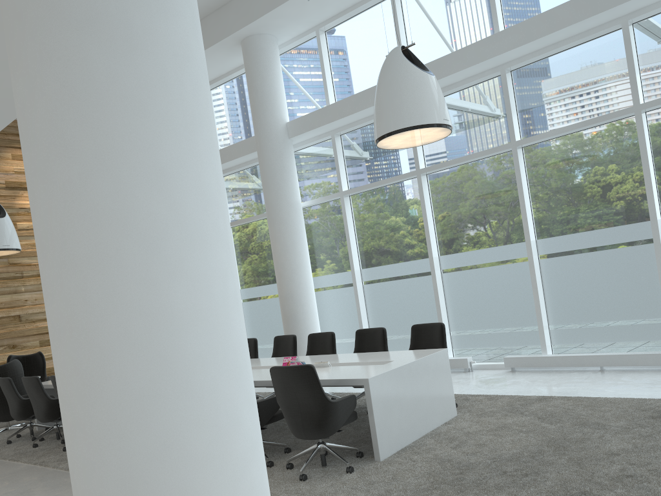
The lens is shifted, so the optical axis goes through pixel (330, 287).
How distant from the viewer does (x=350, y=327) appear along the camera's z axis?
34.2 ft

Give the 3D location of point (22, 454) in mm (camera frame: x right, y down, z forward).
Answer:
(-3980, 2155, 7407)

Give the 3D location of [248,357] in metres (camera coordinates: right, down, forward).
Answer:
(-0.29, 0.25, 2.05)

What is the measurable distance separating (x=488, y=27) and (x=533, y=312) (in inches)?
163

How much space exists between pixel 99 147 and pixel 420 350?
16.3 feet

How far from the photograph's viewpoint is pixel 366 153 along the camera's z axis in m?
9.85

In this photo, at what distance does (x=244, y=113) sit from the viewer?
38.0 feet

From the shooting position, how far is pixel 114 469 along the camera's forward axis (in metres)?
1.73

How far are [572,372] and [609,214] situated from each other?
2108 mm

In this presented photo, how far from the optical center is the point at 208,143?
196 cm

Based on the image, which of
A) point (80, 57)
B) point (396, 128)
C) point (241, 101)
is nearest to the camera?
point (80, 57)

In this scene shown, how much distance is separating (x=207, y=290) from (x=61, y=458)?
20.0ft

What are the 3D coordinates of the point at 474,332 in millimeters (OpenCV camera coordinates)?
(2226, 701, 8870)

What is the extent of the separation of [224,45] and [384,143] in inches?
210

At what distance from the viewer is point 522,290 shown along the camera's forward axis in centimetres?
829

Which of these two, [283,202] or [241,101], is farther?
[241,101]

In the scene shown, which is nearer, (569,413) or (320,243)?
(569,413)

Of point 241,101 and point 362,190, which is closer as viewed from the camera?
point 362,190

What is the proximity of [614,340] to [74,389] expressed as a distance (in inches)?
288

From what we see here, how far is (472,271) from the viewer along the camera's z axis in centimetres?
878

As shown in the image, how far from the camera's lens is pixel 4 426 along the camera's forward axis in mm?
9901

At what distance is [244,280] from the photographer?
1201 cm

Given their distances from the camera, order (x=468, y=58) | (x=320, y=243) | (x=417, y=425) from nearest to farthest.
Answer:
(x=417, y=425), (x=468, y=58), (x=320, y=243)
